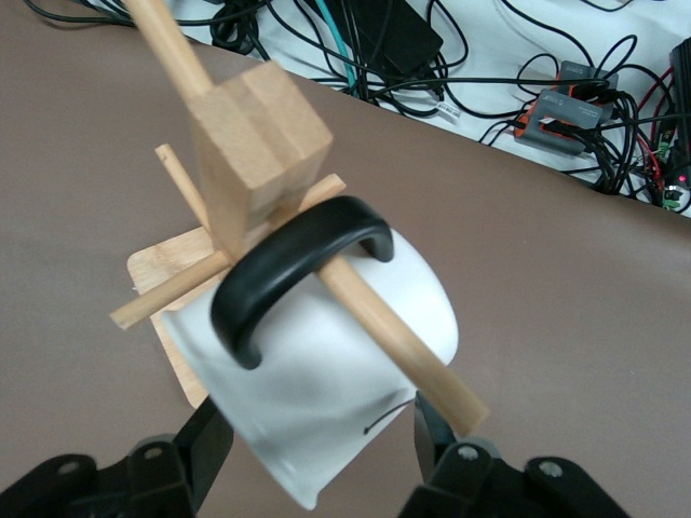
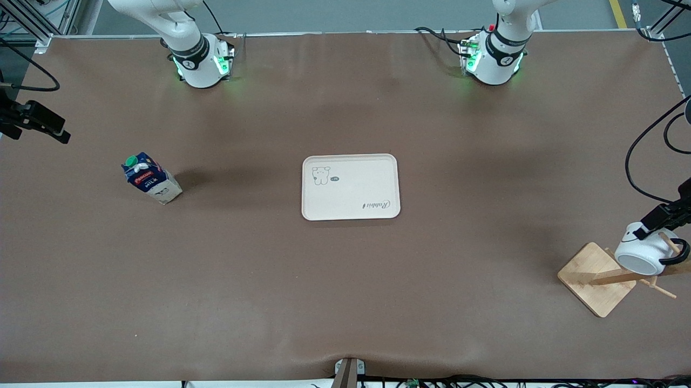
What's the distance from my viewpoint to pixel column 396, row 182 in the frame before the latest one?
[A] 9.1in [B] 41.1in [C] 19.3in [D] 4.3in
C
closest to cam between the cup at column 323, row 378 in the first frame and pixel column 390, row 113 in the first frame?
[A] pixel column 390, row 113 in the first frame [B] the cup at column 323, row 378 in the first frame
B
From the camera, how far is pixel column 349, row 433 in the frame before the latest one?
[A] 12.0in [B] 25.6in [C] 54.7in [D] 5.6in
D
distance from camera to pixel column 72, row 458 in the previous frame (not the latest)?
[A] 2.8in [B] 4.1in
B
